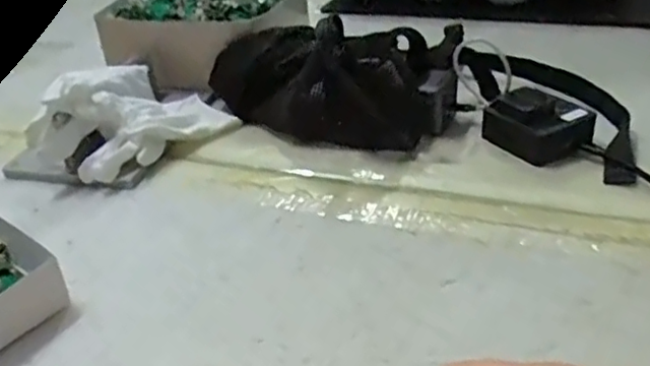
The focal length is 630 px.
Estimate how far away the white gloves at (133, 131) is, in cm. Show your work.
Edge pixels: (26, 141), (240, 121)
Actual size: about 21.0 cm
Size in the image = sqrt((240 - 26)^2 + (141 - 121)^2) = 215 px
Depth = focal length * actual size / size in the image = 630 * 21.0 / 215 = 61.5 cm
